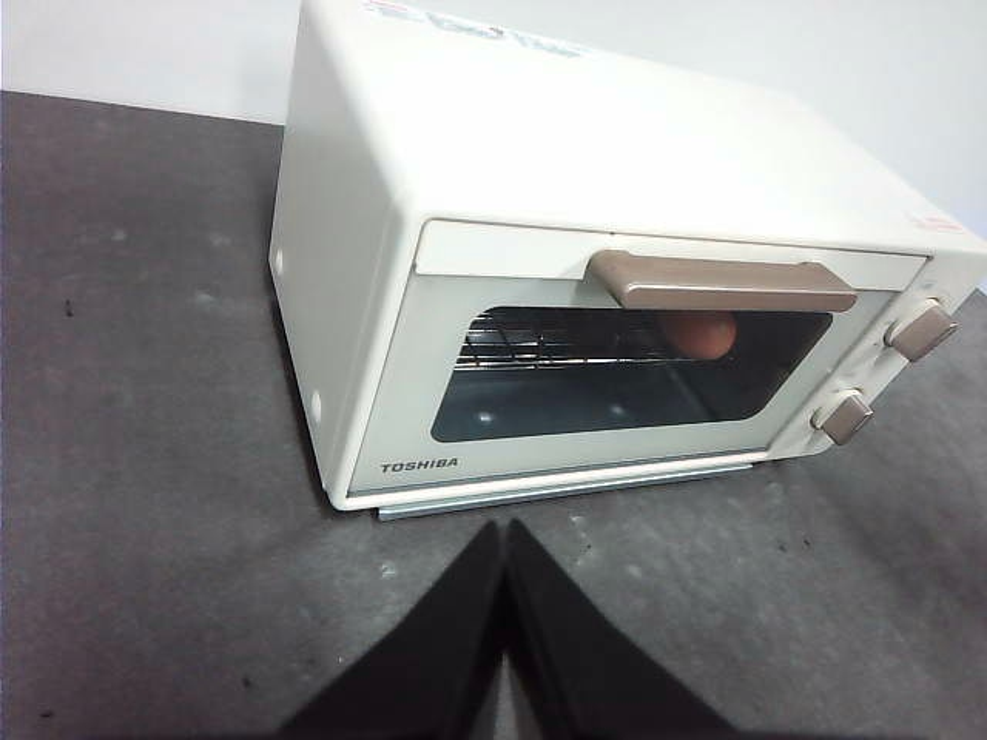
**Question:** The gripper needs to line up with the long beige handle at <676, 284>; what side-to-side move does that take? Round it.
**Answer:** Seen from the wrist camera, the long beige handle at <676, 284> is offset from the fingertips by 7 cm right.

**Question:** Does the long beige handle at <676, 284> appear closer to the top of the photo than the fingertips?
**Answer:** Yes.

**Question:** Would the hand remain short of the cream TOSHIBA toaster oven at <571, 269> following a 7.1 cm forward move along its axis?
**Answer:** Yes.

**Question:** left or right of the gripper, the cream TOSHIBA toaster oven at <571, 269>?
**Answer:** In this image, the cream TOSHIBA toaster oven at <571, 269> sits on the gripper's right.

